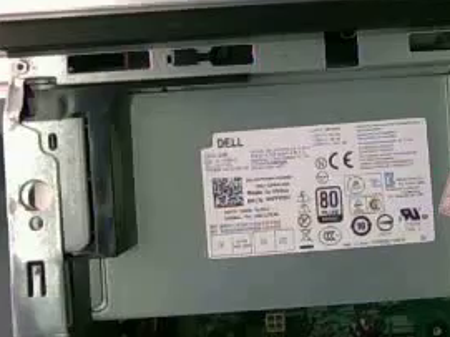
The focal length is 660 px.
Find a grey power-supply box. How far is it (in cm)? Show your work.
Position in the image: (306, 190)
Opposite edges: (275, 83), (289, 305)
Apparent span = √((289 − 275)² + (305 − 83)²) = 222 px
Physical span ≈ 7.5 cm
Distance from the camera = focal length × physical span ÷ apparent span = 660 × 7.5 ÷ 222 = 22.3 cm
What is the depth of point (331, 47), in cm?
21.6
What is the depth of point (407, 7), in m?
0.214
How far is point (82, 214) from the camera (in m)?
0.210
